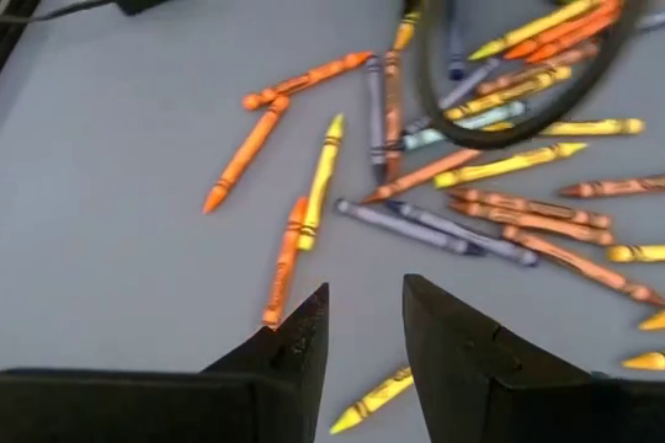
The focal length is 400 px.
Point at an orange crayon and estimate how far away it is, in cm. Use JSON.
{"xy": [254, 143], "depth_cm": 25.8}
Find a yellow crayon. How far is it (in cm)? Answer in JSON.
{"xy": [546, 154], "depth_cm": 23.7}
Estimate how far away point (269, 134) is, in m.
0.266
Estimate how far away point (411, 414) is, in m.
0.213
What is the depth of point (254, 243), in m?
0.247
